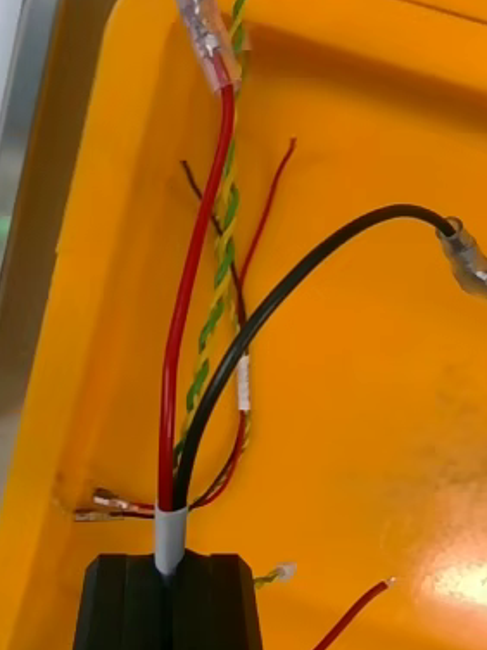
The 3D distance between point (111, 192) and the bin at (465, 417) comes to 17.3 centimetres.
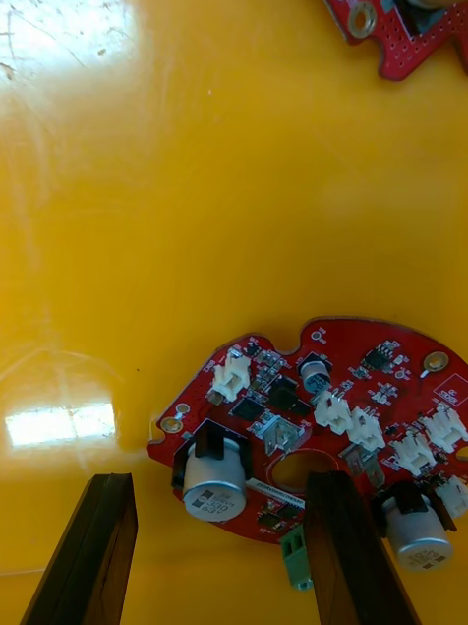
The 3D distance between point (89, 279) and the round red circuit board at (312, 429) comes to 7.0 centimetres.
